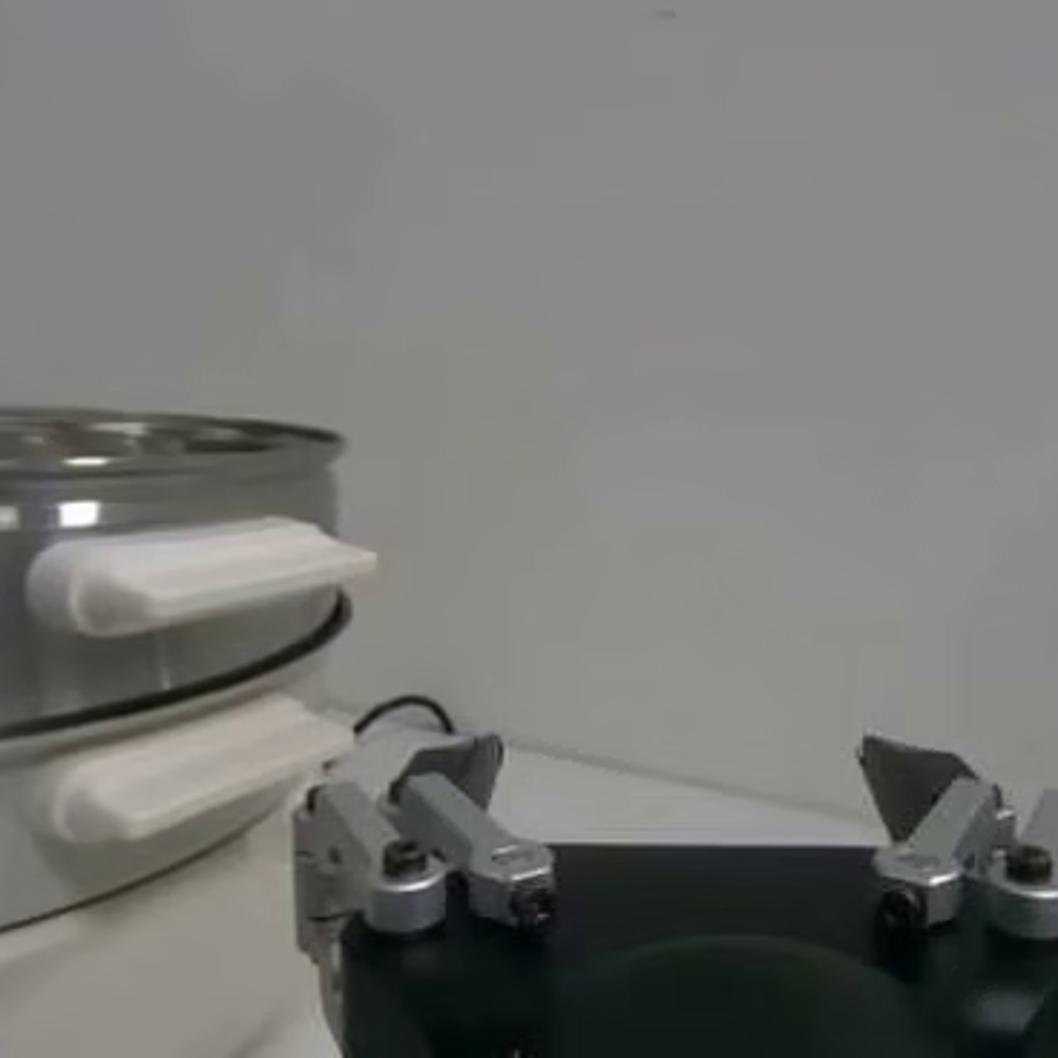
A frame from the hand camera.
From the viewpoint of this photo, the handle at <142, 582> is 24 centimeters away.
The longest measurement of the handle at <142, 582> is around 10 centimeters.
